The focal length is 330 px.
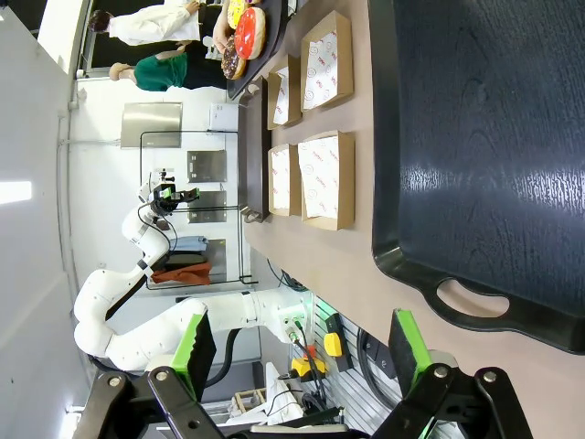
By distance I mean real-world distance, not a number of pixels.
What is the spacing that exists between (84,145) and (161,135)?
39.14 inches

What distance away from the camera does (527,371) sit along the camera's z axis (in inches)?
8.40

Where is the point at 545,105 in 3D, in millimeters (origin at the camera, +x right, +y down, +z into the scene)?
(189, -92, 190)

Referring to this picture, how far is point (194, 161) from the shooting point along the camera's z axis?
3890 mm

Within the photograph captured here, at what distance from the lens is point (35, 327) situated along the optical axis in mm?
2340

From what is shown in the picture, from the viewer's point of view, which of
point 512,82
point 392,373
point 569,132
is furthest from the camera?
point 392,373

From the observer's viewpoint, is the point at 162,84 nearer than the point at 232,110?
Yes

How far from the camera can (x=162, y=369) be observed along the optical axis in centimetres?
9.5

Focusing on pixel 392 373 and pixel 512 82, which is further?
pixel 392 373

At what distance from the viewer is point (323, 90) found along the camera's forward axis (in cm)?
50.1

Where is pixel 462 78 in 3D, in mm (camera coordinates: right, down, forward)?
(155, -140, 264)

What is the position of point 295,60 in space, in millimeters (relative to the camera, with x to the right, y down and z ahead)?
(-2, -334, 610)

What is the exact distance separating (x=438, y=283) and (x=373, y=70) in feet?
0.822

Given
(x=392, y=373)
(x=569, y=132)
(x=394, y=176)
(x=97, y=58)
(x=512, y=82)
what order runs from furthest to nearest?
(x=97, y=58) > (x=392, y=373) > (x=394, y=176) > (x=512, y=82) > (x=569, y=132)

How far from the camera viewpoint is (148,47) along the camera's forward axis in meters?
3.388

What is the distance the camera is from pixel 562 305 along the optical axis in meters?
0.188

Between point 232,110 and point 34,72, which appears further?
point 232,110

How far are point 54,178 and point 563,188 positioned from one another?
13.245ft

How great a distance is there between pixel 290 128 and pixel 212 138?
351.0 cm

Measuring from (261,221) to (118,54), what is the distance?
3834mm

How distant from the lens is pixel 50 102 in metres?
2.600

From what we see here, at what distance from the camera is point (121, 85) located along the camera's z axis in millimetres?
3402

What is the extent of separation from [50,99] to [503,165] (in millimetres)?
3814
